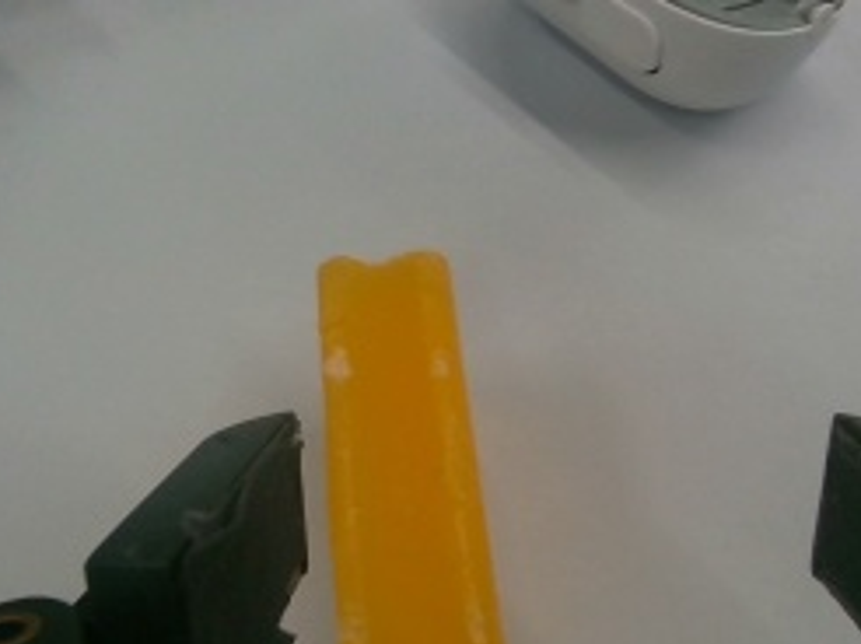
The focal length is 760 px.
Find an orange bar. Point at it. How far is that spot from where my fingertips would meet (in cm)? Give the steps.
Where the fingertips would meet: at (556, 463), depth ≈ 11.2 cm
Orange bar: at (411, 526), depth ≈ 14.1 cm
Forward = object depth - fingertip depth = 14.1 - 11.2 = 2.9 cm
Right of the fingertips ≈ -2.4 cm
Down from the fingertips ≈ 1.3 cm
Distance = sqrt(forward^2 + right^2 + down^2) = sqrt(2.9^2 + (-2.4)^2 + 1.3^2) = 4.0 cm
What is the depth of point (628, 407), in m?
0.22
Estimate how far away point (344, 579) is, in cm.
13.8
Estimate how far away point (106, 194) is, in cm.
25.4
